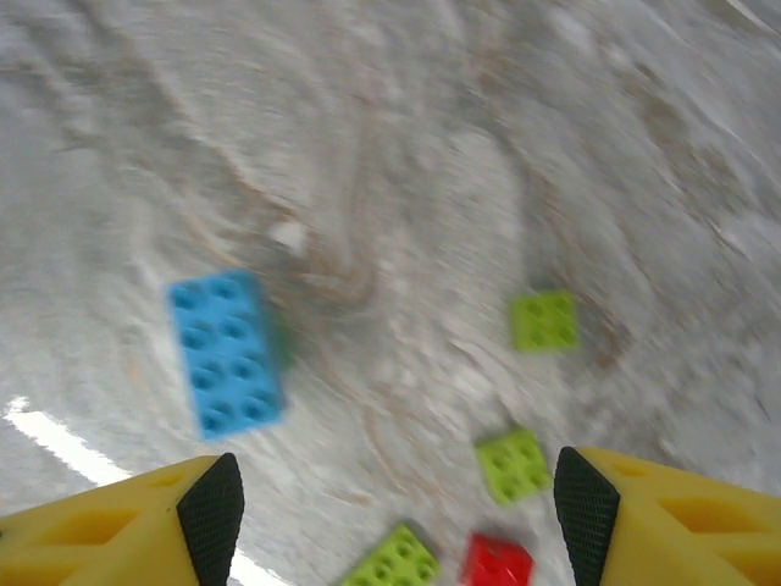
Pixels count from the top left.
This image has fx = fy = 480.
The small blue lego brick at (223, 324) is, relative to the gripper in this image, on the left.
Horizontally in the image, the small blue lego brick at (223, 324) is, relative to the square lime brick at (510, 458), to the left.
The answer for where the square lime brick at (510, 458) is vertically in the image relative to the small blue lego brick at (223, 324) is down.
